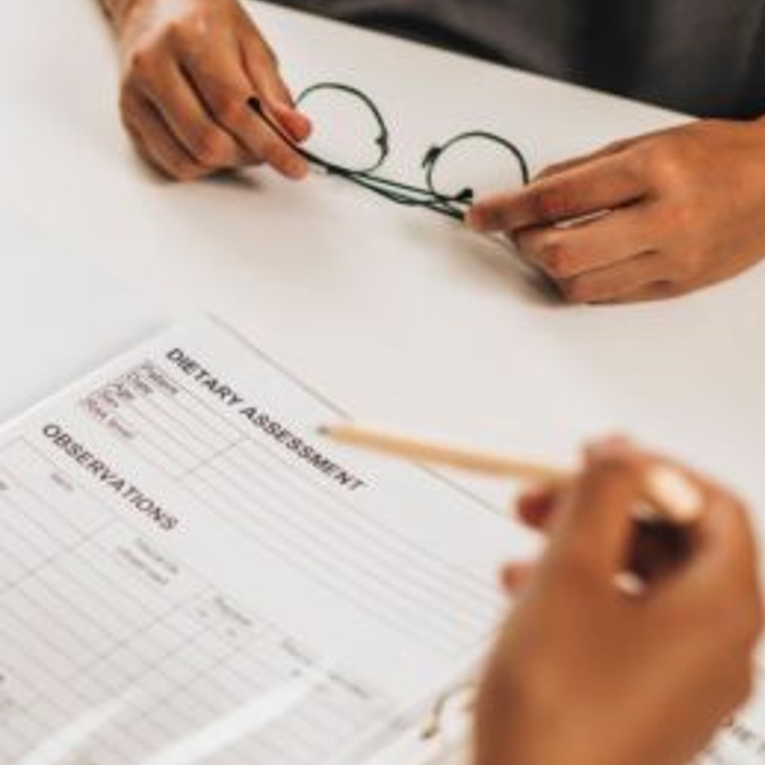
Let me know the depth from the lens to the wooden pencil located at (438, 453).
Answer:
around 3.0 feet
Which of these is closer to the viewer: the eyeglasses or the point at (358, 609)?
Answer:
the point at (358, 609)
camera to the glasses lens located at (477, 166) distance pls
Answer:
around 4.4 feet
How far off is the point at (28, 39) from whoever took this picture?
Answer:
around 4.7 feet
